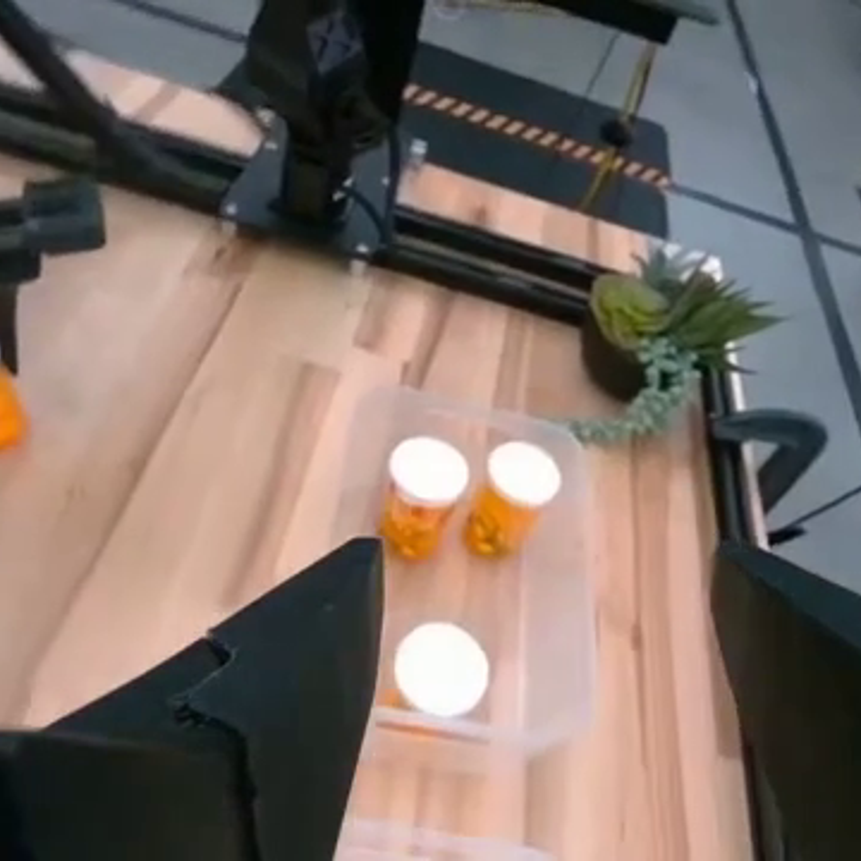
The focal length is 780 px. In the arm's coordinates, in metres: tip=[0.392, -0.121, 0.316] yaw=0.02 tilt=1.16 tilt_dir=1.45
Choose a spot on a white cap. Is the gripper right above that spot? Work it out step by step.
White cap: pixel (438, 656)
Where the gripper would land: below the image
Offset right in the image ≈ 0.042 m
Offset up in the image ≈ 0.120 m
Image right, in the arm's axes = (cos(yaw), sin(yaw)) = (cos(0.02), sin(0.02)) = (1.000, 0.020)
Image up, in the arm's axes = (-sin(yaw), cos(yaw)) = (-0.020, 1.000)
Move = offset right × image right + offset up × image up = 0.042 × (1.000, 0.020) + 0.120 × (-0.020, 1.000) = (0.040, 0.121) m
New position = tip + move = (0.392, -0.121) + (0.040, 0.121) = (0.432, 0.000) m
Distance to move = √(0.040² + 0.121²) = 0.127 m
Lined up (within 0.02 m)? 0.127 ≥ 0.02, so no
